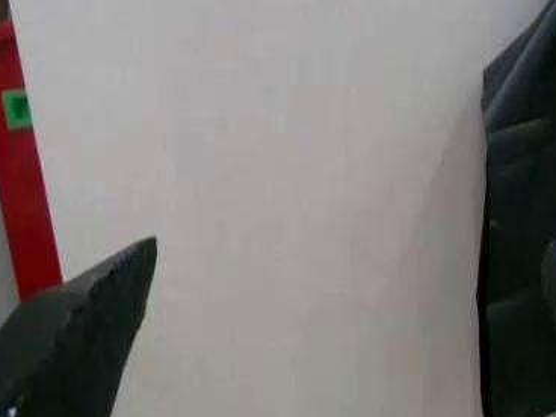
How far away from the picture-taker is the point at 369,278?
52.2 cm

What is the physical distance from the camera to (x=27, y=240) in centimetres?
71.1

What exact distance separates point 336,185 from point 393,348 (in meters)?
0.152

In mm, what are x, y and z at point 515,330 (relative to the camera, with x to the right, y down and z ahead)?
(231, 88, 454)

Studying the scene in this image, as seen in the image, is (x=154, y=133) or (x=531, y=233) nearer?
(x=531, y=233)

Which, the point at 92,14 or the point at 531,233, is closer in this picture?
the point at 531,233

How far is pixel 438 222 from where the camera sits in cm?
50.2

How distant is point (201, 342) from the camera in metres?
0.562

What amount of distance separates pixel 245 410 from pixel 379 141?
279 mm

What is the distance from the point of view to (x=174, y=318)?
1.839 feet

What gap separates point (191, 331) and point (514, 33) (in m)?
0.410

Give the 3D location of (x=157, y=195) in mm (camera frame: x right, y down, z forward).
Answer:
(-128, -9, 540)

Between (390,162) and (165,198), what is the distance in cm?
24.1

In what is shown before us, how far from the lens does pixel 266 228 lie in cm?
52.9

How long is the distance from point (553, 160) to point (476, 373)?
7.75 inches

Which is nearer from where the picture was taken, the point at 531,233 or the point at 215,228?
the point at 531,233

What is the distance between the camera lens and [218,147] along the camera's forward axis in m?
0.522

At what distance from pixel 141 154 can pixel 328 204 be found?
0.203m

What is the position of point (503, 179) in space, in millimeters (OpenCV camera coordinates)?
(200, -19, 423)

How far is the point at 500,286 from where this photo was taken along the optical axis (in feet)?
1.454

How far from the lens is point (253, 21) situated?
1.626 ft
